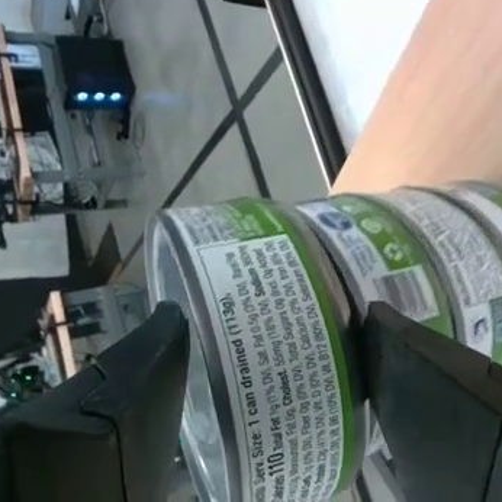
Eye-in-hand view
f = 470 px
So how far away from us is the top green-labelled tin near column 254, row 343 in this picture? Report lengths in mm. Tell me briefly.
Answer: Roughly 99 millimetres.
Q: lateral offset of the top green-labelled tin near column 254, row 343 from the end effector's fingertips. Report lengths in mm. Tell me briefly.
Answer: 5 millimetres to the left or so.
